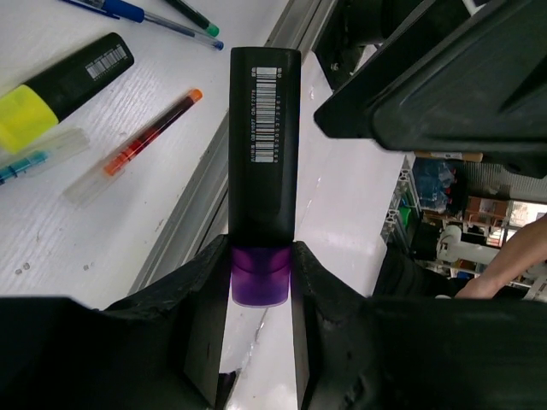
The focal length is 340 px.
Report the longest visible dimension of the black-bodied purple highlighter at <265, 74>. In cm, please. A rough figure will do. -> About 10 cm
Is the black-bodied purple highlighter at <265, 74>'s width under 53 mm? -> Yep
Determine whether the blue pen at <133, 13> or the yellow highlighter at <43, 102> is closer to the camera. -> The yellow highlighter
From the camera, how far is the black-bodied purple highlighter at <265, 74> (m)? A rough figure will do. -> About 0.11 m
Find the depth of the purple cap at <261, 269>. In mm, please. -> About 137 mm
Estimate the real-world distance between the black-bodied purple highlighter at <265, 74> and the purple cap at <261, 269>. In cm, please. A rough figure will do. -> About 7 cm
